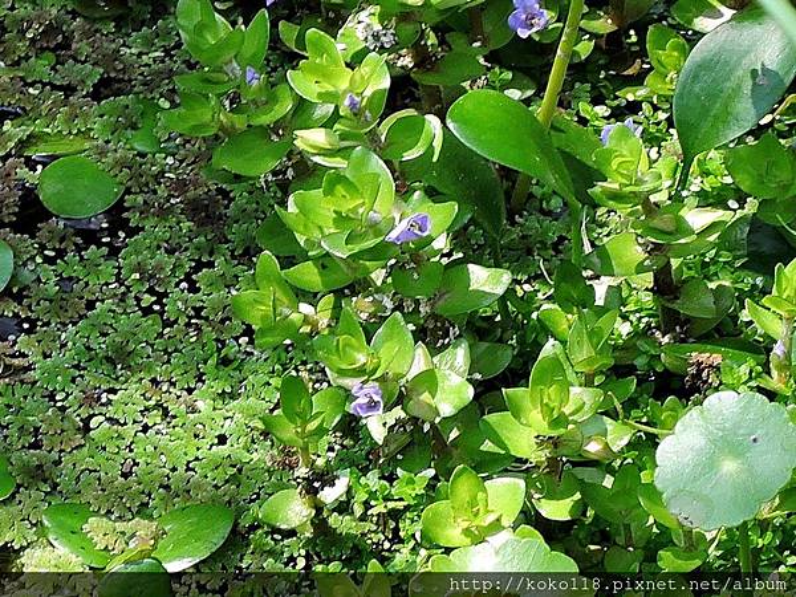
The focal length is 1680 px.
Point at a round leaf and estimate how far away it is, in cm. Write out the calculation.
Location: (77, 187)
Edges: (39, 183), (121, 193)
Span in pixels = √((121 − 39)² + (193 − 183)²) = 83 px
Real span ≈ 2.9 cm
Depth = focal length × real span ÷ span in pixels = 1680 × 2.9 ÷ 83 = 58.7 cm
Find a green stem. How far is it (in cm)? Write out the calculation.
Location: (744, 548)
Edges: (743, 523), (746, 573)
Span in pixels = √((746 − 743)² + (573 − 523)²) = 50 px
Real span ≈ 1.4 cm
Depth = focal length × real span ÷ span in pixels = 1680 × 1.4 ÷ 50 = 47.0 cm
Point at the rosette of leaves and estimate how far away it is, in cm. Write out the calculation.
Location: (147, 555)
Edges: (52, 543), (226, 539)
Span in pixels = √((226 − 52)² + (543 − 539)²) = 174 px
Real span ≈ 5.1 cm
Depth = focal length × real span ÷ span in pixels = 1680 × 5.1 ÷ 174 = 49.2 cm
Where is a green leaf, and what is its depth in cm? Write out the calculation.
Location: (503, 559)
Edges: (430, 563), (573, 560)
Span in pixels = √((573 − 430)² + (563 − 560)²) = 143 px
Real span ≈ 3.7 cm
Depth = focal length × real span ÷ span in pixels = 1680 × 3.7 ÷ 143 = 43.5 cm
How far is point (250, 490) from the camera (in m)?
0.52
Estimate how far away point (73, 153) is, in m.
0.61
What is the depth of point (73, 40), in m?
0.64
